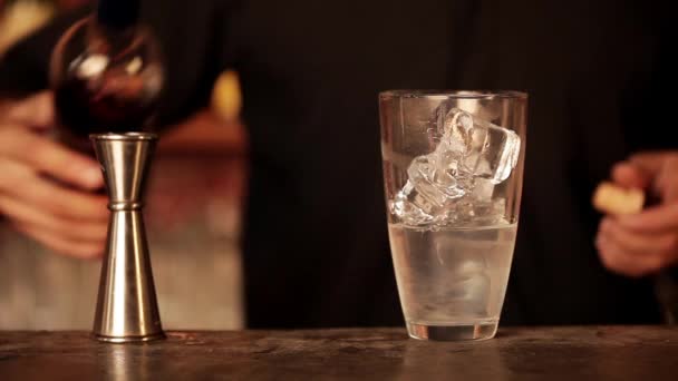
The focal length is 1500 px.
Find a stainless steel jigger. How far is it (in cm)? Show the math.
Location: (126, 244)
Opposite edges: (124, 135), (128, 340)
Apparent size = √((128 - 124)² + (340 - 135)²) = 205 px
Real size ≈ 12.1 cm
Distance = focal length · real size / apparent size = 1500 · 12.1 / 205 = 88.5 cm
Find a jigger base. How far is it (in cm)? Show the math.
Location: (128, 339)
Opposite edges: (95, 339), (165, 336)
Apparent size = √((165 - 95)² + (339 - 336)²) = 70 px
Real size ≈ 4.1 cm
Distance = focal length · real size / apparent size = 1500 · 4.1 / 70 = 87.9 cm
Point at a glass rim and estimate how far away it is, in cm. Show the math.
Location: (453, 94)
Opposite edges: (379, 94), (526, 95)
Apparent size = √((526 - 379)² + (95 - 94)²) = 147 px
Real size ≈ 8.3 cm
Distance = focal length · real size / apparent size = 1500 · 8.3 / 147 = 84.7 cm
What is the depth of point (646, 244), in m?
1.25
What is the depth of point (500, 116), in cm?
85.1
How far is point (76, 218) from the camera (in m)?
1.13
